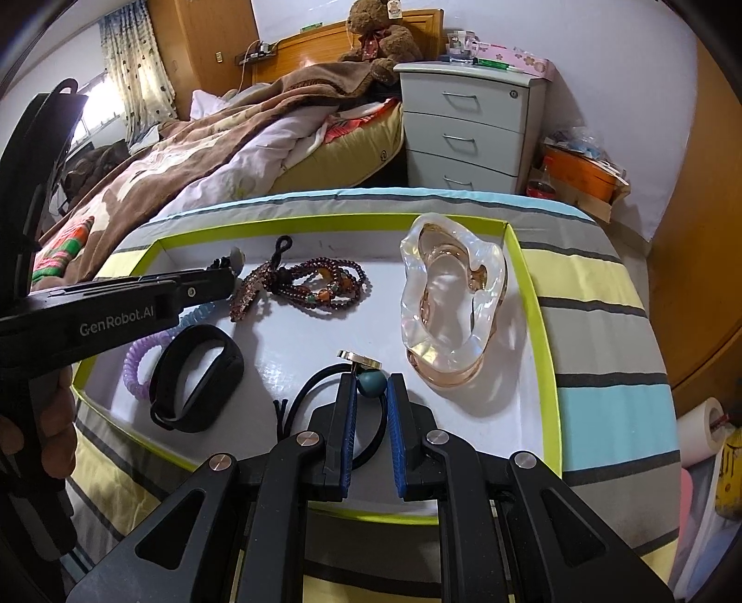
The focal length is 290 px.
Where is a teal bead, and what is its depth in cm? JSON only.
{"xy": [372, 381], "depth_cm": 11.8}
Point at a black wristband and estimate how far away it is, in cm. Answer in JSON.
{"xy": [222, 377], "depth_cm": 12.7}
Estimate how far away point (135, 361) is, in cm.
15.2
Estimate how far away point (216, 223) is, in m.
0.251
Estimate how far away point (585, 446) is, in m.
0.097
